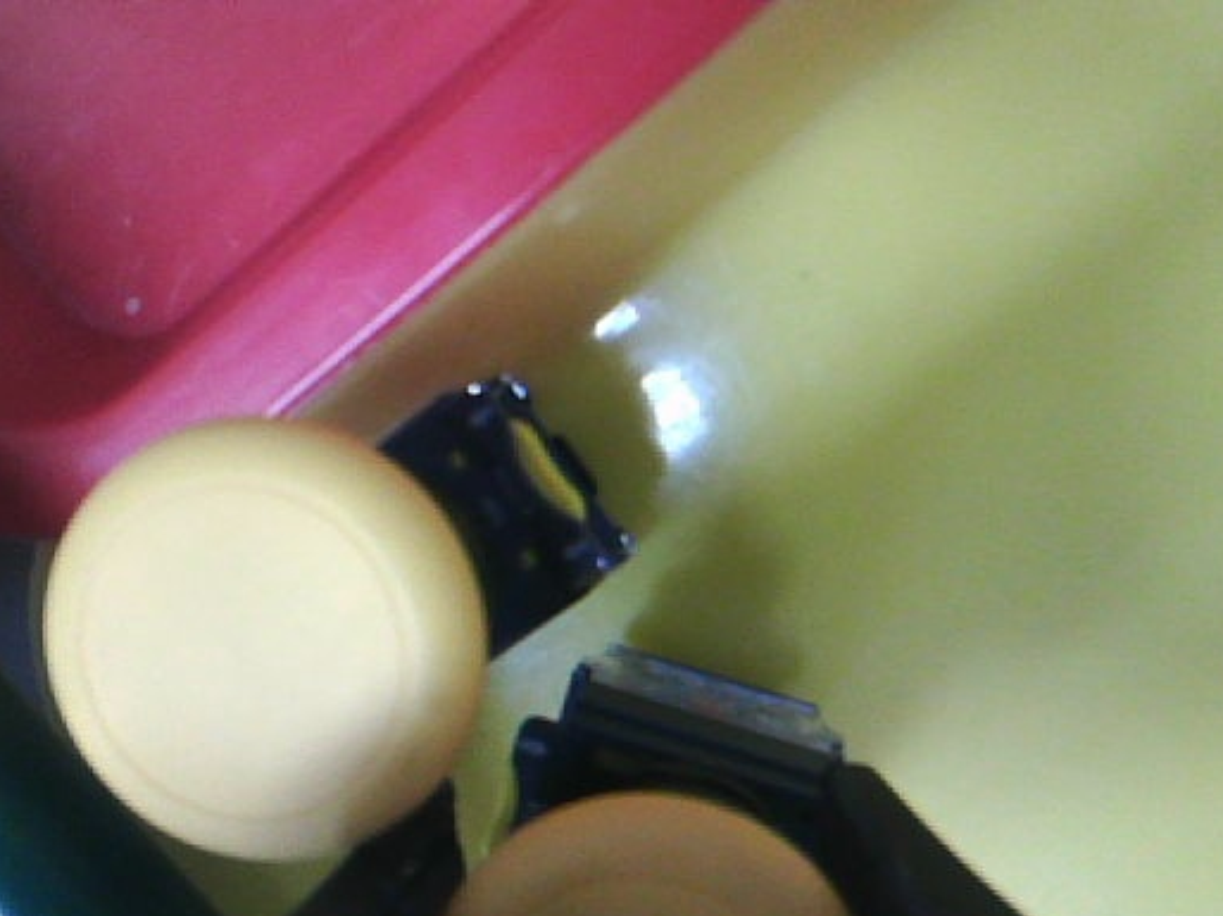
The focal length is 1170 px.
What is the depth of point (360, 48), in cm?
16.1
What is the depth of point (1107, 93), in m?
0.155
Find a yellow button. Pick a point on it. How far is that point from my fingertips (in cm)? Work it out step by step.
Where the fingertips would meet: pixel (665, 864), depth ≈ 11.7 cm
Yellow button: pixel (265, 605), depth ≈ 9.5 cm
Forward = object depth − fingertip depth = 9.5 − 11.7 = -2.2 cm
Right of the fingertips ≈ -3.3 cm
Down from the fingertips ≈ -2.7 cm
Total distance = √(forward² + right² + down²) = √((-2.2)² + (-3.3)² + (-2.7)²) = 4.8 cm
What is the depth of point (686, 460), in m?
0.171
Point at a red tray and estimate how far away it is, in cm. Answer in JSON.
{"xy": [158, 212], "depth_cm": 16.8}
